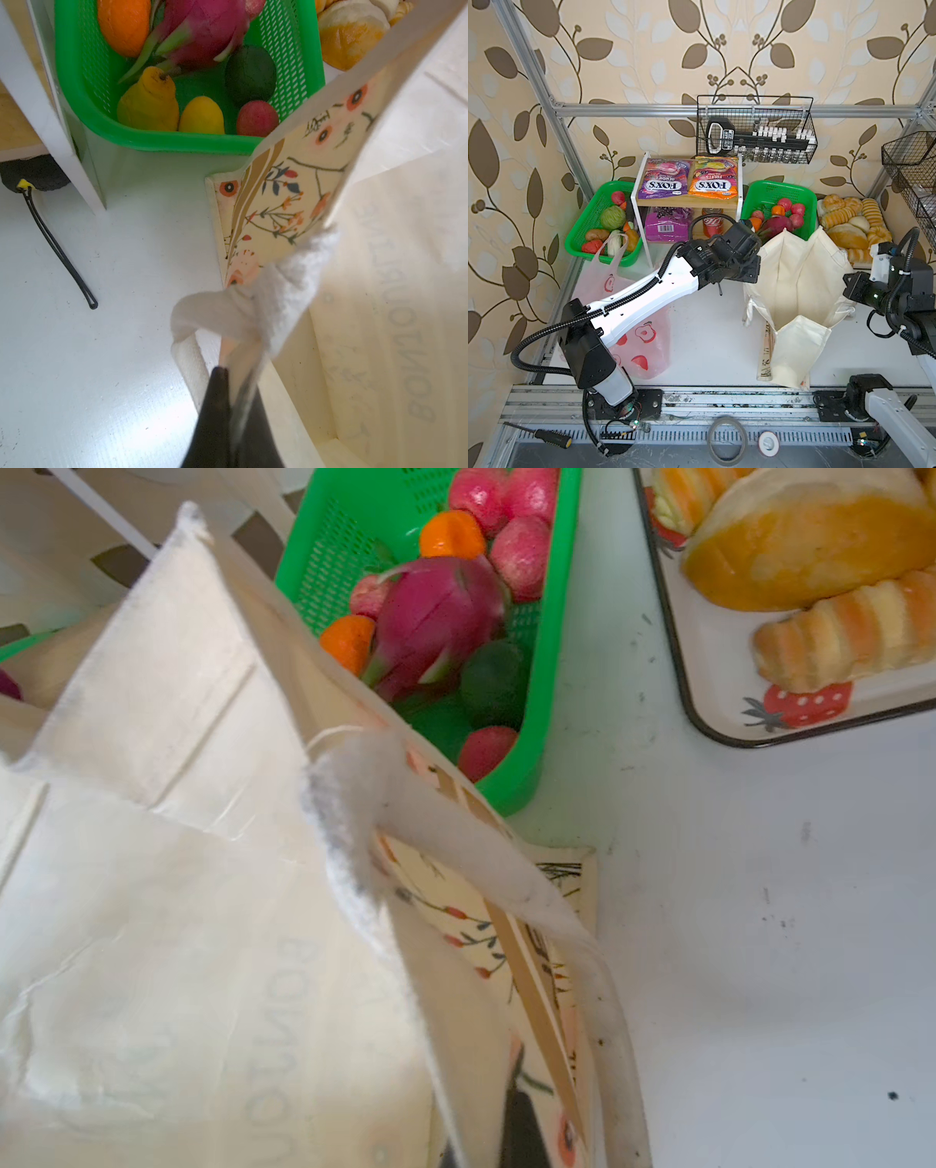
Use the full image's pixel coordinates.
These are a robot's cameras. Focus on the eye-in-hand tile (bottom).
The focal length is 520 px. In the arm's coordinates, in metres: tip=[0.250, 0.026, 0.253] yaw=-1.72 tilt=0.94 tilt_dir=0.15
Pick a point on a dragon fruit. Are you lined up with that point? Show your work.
Dragon fruit: pixel (436, 614)
Spot straight below the gripper: (643, 1090)
Gap right in the picture ≈ -0.100 m
Gap up in the picture ≈ 0.297 m
Picture right, in the arm's axes = (cos(yaw), sin(yaw)) = (cos(-1.72), sin(-1.72)) = (-0.149, -0.989)
Picture up, in the arm's axes = (-sin(yaw), cos(yaw)) = (0.989, -0.149)
Move = gap right × picture right + gap up × picture up = -0.100 × (-0.149, -0.989) + 0.297 × (0.989, -0.149) = (0.309, 0.055) m
Target = tip + move = (0.250, 0.026) + (0.309, 0.055) = (0.559, 0.081) m
Length of the move = √(0.309² + 0.055²) = 0.314 m
Lined up (within 0.02 m)? 0.314 ≥ 0.02, so no
